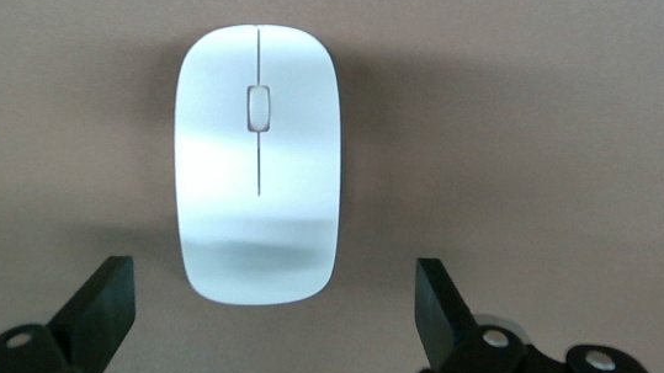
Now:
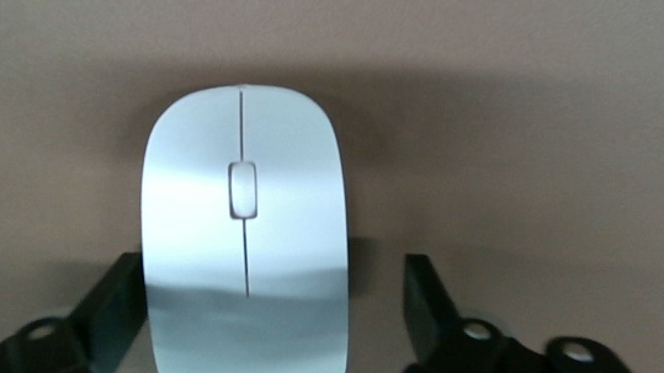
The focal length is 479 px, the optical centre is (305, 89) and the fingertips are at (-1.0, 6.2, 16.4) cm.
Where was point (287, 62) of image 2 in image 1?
[298, 9]
